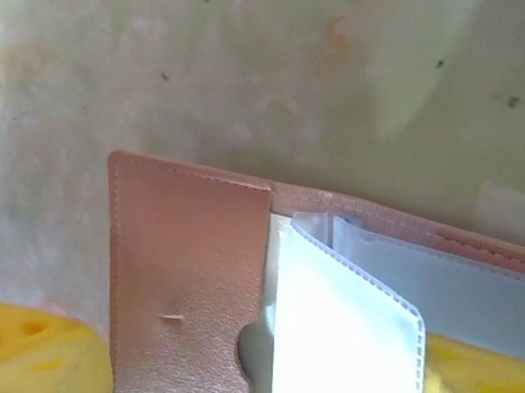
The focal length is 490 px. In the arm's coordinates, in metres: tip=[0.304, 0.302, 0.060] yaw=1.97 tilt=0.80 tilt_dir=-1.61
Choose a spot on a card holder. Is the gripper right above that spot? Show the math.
Card holder: pixel (189, 296)
Where the gripper would land: (364, 288)
Offset right in the picture ≈ -0.061 m
Offset up in the picture ≈ -0.016 m
Picture right, in the arm's axes = (cos(yaw), sin(yaw)) = (cos(1.97), sin(1.97)) = (-0.389, 0.921)
Picture up, in the arm's axes = (-sin(yaw), cos(yaw)) = (-0.921, -0.389)
Move = offset right × picture right + offset up × picture up = -0.061 × (-0.389, 0.921) + (-0.016) × (-0.921, -0.389) = (0.038, -0.050) m
Target = tip + move = (0.304, 0.302) + (0.038, -0.050) = (0.342, 0.252) m
Length of the move = √(0.038² + (-0.050)²) = 0.063 m
Lined up (within 0.02 m)? 0.063 ≥ 0.02, so no
